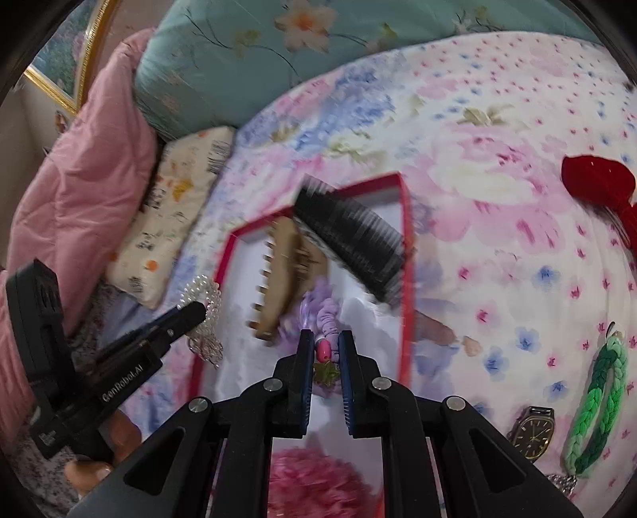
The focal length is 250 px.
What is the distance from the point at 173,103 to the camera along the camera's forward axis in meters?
0.405

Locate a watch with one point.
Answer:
(534, 432)

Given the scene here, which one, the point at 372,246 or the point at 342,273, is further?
the point at 342,273

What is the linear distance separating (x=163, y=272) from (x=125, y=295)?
17.7 cm

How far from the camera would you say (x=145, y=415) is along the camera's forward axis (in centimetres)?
26.6

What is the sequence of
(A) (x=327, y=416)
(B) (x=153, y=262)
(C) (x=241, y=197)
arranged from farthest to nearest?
(B) (x=153, y=262) → (C) (x=241, y=197) → (A) (x=327, y=416)

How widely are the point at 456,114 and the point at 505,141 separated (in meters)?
0.063

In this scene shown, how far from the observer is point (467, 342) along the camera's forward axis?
4.85 inches

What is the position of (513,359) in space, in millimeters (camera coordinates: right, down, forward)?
(109, 50, 103)

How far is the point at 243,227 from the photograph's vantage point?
272mm

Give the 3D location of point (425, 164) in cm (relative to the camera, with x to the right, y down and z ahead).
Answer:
(9.0, -9.5, 18.8)

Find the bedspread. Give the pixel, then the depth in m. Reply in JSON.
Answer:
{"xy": [498, 120], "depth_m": 0.161}

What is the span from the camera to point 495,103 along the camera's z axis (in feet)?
0.543

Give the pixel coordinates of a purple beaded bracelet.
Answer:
(325,315)

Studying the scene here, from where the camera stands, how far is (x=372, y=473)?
0.374 ft

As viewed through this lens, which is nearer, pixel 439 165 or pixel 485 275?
pixel 485 275

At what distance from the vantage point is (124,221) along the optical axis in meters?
0.415

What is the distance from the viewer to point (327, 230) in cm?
19.7

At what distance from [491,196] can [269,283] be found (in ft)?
0.615

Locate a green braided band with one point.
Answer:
(597, 403)
